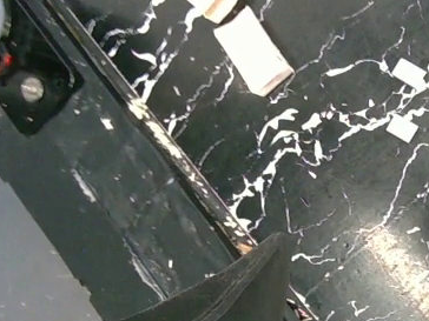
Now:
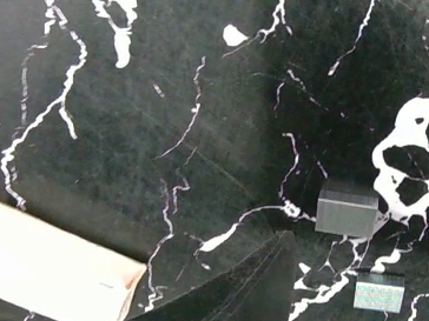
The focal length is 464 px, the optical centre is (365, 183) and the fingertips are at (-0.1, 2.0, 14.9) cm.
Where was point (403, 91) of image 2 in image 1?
out of view
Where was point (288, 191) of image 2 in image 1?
[387, 55]
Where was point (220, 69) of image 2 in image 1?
out of view
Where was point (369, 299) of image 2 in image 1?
[397, 127]
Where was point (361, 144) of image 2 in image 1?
out of view
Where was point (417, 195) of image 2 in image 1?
out of view
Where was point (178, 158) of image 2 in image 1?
[348, 22]
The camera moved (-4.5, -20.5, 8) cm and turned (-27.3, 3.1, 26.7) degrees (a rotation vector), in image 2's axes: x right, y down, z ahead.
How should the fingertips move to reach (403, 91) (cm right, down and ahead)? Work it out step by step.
Match in image 1: out of view, so can't triangulate
Estimated depth ≈ 13.0 cm
Right of the camera = (x - centre x) × depth / focal length = (403 - 365) × 13.0 / 464 = 1.1 cm
Down from the camera = (y - centre y) × depth / focal length = (91 - 183) × 13.0 / 464 = -2.6 cm
From the fingertips = (right, down, depth) - fingertips = (1.1, -2.6, 13.0) - (-0.1, 2.0, 14.9) = (1.2, -4.6, -1.9) cm
Between the fingers? no
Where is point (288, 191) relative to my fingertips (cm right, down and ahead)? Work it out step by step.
Match in image 1: (387, 55)
Lens distortion: small
Corrected for the turn = (387, 55) rotated by (27.3, -3.1, -26.7) degrees = (225, -224)
Disparity in y = -224 - 191 = -415 px
Pixels from centre = -224 - 183 = -407 px
Depth = (focal length × move down - pixels from centre × move ahead) / disparity = (464 × (-20.5) - (-407) × 8) / (-415) = (-9512 - (-3256)) / (-415) = -6256 / (-415) = 15.1 cm
Right of the camera = (x - centre x) × depth / focal length = (288 - 365) × 15.1 / 464 = -2.5 cm
Down from the camera = (y - centre y) × depth / focal length = (191 - 183) × 15.1 / 464 = 0.3 cm
From the fingertips = (right, down, depth) - fingertips = (-2.5, 0.3, 15.1) - (-0.1, 2.0, 14.9) = (-2.4, -1.7, 0.2) cm
Between the fingers? maybe
